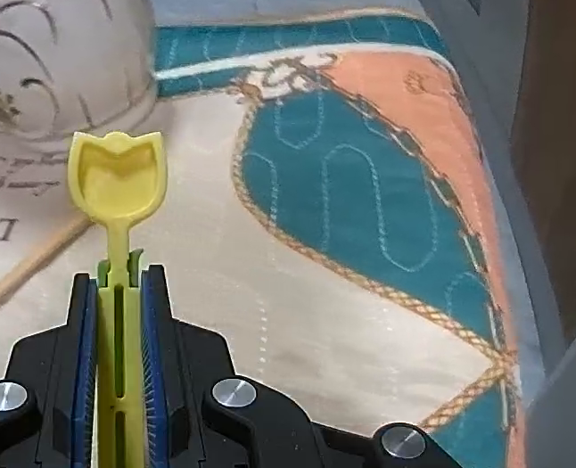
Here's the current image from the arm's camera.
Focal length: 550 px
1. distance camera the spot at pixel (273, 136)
The camera is 22.7 cm from the spot at pixel (273, 136).
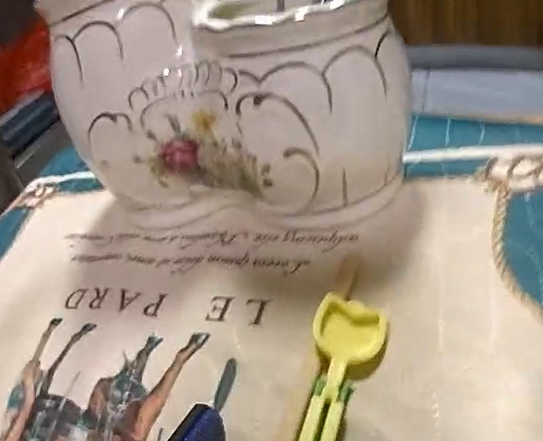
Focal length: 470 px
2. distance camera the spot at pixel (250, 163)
The camera is 18.7 cm from the spot at pixel (250, 163).
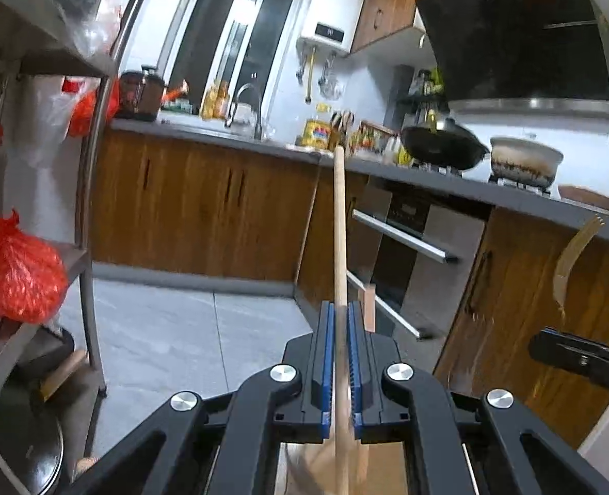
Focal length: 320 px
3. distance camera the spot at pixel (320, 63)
The camera is 185.9 cm from the spot at pixel (320, 63).
